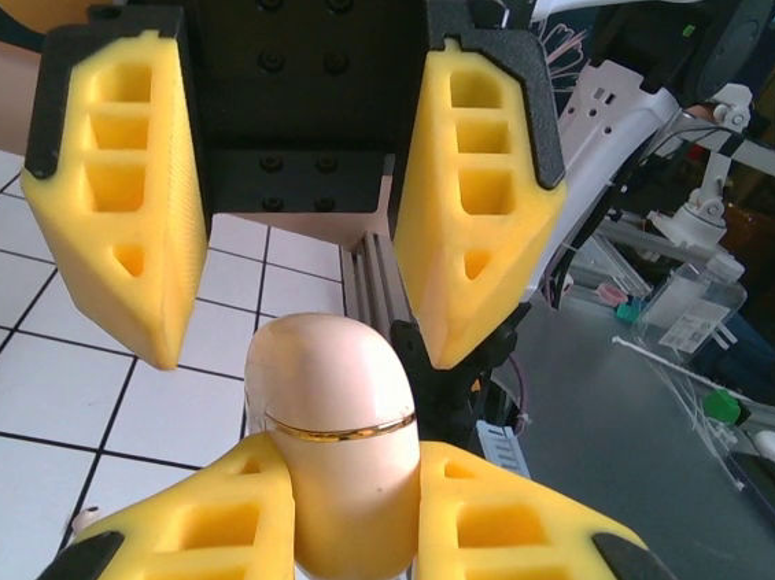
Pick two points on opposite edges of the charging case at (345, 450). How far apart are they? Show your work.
Physical span ≈ 2.0 cm
Endpoints: (286, 460), (417, 438)
Span in the image = √((417 − 286)² + (460 − 438)²) = 133 px
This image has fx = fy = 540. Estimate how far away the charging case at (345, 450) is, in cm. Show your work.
Depth = focal length × physical span ÷ span in the image = 540 × 2.0 ÷ 133 = 8.1 cm
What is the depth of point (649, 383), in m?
0.74
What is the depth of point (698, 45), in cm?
35.8
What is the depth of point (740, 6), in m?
0.33
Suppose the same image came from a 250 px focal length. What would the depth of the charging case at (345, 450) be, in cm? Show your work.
Depth = focal length × physical span ÷ span in the image = 250 × 2.0 ÷ 133 = 3.8 cm
